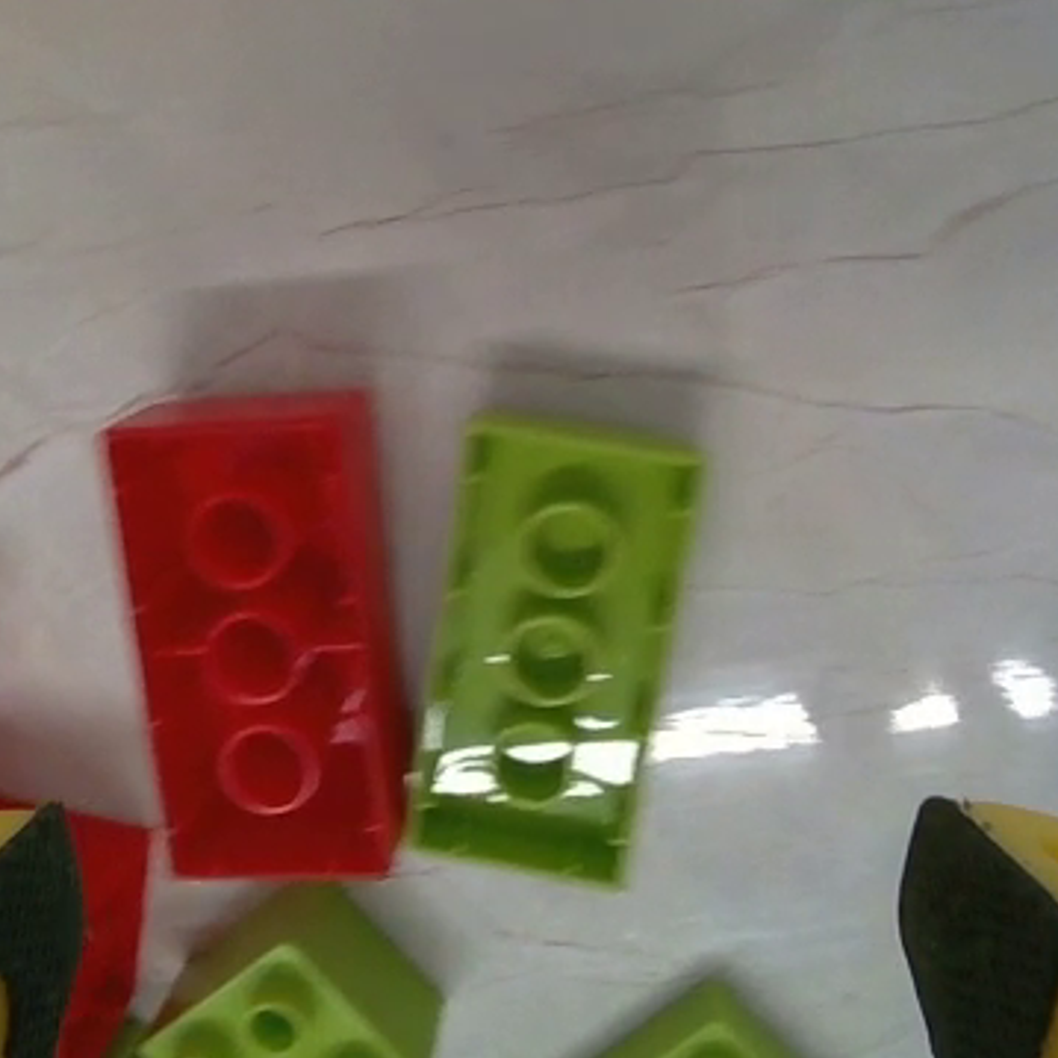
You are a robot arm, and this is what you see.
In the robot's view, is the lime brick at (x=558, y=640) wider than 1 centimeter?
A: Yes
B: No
A
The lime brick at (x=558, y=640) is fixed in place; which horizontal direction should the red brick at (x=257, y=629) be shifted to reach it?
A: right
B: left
A
